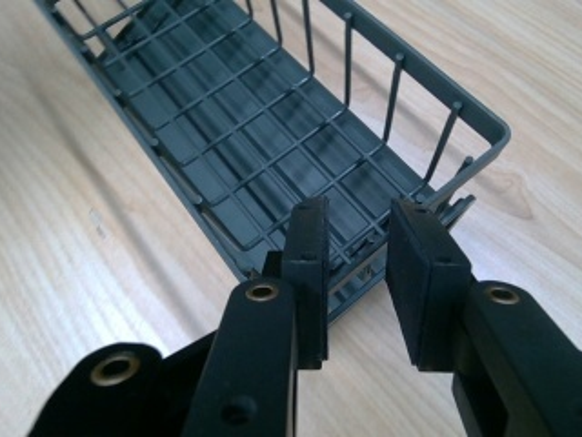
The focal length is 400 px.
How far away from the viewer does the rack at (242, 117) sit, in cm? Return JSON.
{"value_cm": 22.7}
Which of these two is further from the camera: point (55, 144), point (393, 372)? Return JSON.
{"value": "point (55, 144)"}
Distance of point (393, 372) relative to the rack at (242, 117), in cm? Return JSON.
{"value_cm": 15.7}
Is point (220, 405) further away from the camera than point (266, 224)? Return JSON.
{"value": false}
